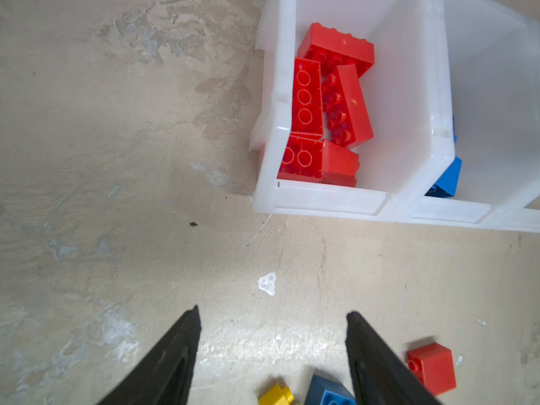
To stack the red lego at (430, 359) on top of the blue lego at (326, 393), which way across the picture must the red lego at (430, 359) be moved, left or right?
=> left
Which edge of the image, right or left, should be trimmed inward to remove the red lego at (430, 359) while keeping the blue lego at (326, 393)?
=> right
